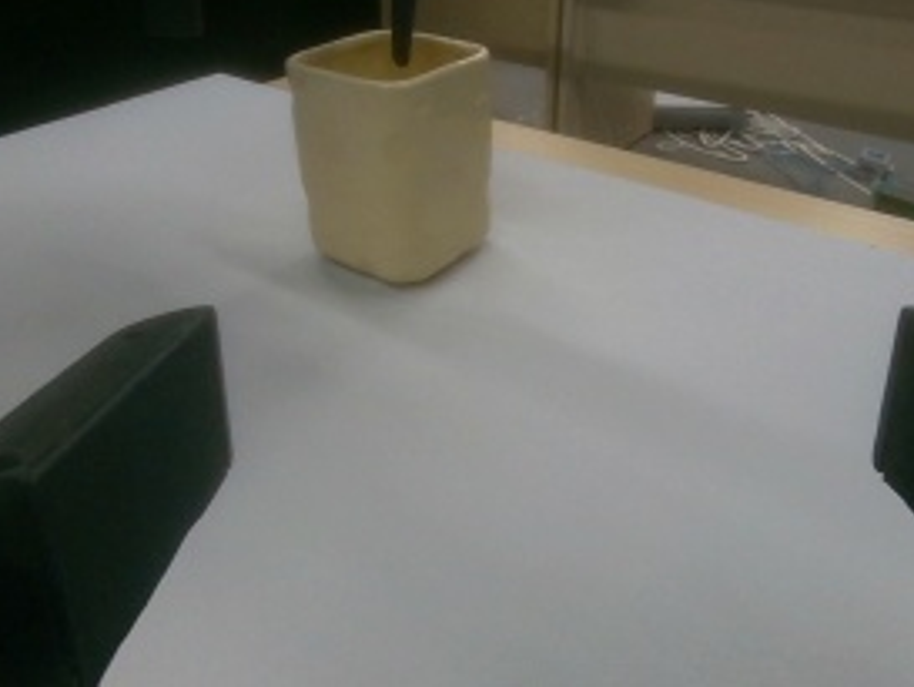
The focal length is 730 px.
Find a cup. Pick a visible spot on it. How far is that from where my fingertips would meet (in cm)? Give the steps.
Where the fingertips would meet: pixel (538, 326), depth ≈ 11.2 cm
Cup: pixel (390, 122), depth ≈ 32.9 cm
Forward = object depth - fingertip depth = 32.9 - 11.2 = 21.7 cm
Right of the fingertips ≈ -5.0 cm
Down from the fingertips ≈ -7.9 cm
Total distance = √(forward² + right² + down²) = √(21.7² + (-5.0)² + (-7.9)²) = 23.6 cm
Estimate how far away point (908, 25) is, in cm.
141.3
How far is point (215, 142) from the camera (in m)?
0.557
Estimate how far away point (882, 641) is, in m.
0.216
